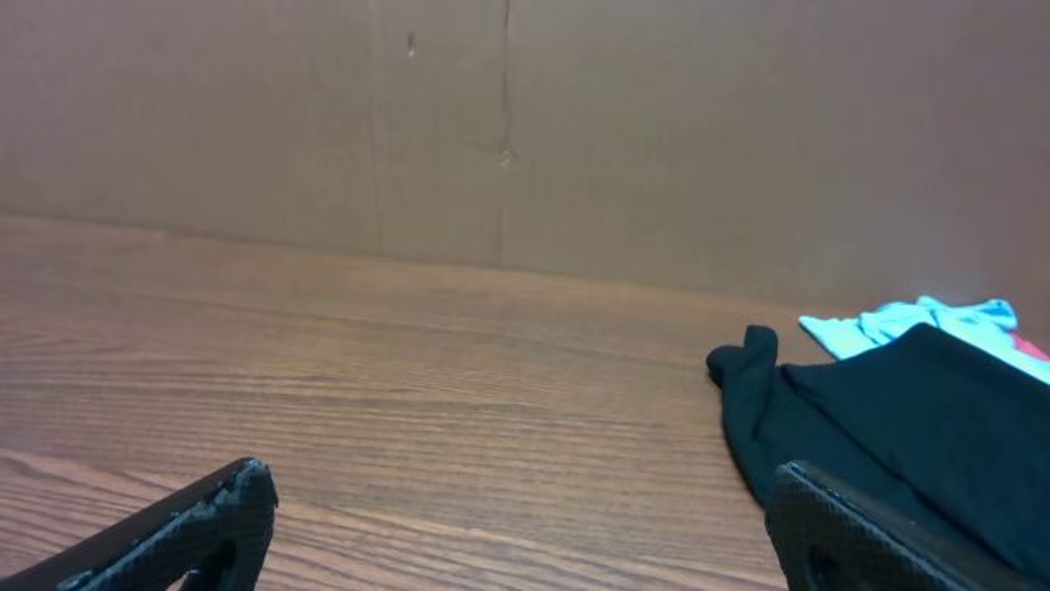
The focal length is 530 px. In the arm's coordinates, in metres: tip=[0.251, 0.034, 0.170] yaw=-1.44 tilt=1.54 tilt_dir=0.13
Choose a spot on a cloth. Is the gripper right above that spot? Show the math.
Cloth: at (916, 419)
Going straight down, the gripper lands: below the picture
Offset right in the picture ≈ 0.309 m
Offset up in the picture ≈ 0.247 m
Picture right, in the arm's axes = (cos(yaw), sin(yaw)) = (cos(-1.44), sin(-1.44)) = (0.130, -0.991)
Picture up, in the arm's axes = (-sin(yaw), cos(yaw)) = (0.991, 0.130)
Move = offset right × picture right + offset up × picture up = 0.309 × (0.130, -0.991) + 0.247 × (0.991, 0.130) = (0.285, -0.274) m
Target = tip + move = (0.251, 0.034) + (0.285, -0.274) = (0.536, -0.240) m
Distance to move = √(0.285² + (-0.274)²) = 0.395 m
Lined up (within 0.02 m)? 0.395 ≥ 0.02, so no
